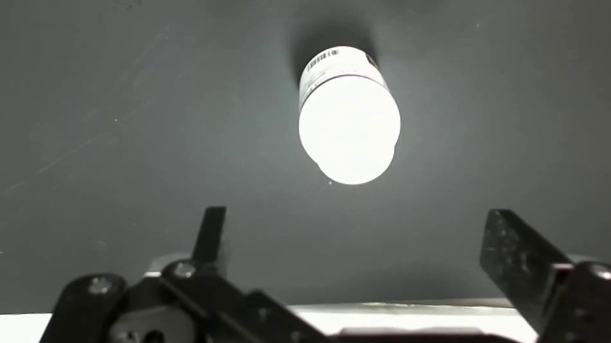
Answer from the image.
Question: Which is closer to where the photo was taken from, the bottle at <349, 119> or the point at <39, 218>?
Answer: The bottle at <349, 119>

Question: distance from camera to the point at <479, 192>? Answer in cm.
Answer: 37.4 centimeters

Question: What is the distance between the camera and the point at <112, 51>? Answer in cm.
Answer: 31.2 centimeters

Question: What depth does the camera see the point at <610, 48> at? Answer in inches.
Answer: 12.6 inches

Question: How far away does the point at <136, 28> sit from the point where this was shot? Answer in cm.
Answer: 30.6 centimeters

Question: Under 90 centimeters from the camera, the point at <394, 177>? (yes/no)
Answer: Yes

